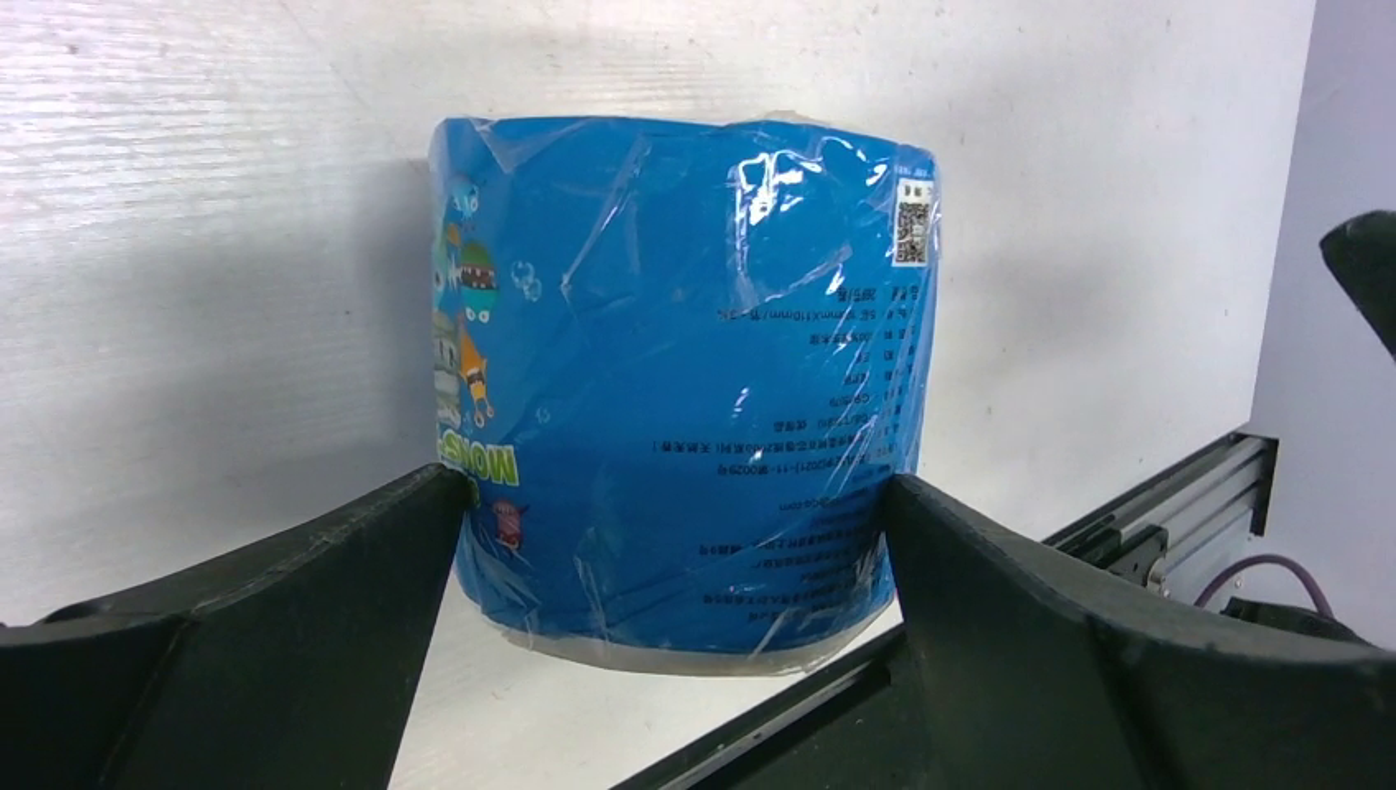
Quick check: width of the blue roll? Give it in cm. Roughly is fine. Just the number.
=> 10
